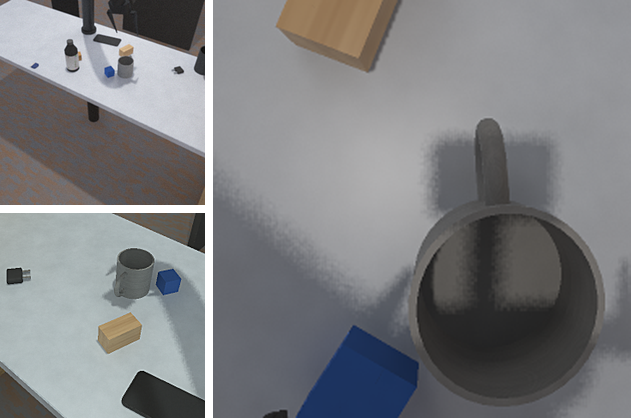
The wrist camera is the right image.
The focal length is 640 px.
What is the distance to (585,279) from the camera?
0.871 feet

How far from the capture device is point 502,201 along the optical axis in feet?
0.836

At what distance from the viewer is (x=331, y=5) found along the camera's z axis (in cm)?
27.8

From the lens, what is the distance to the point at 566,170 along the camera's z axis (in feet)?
1.049

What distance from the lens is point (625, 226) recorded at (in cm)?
32.1
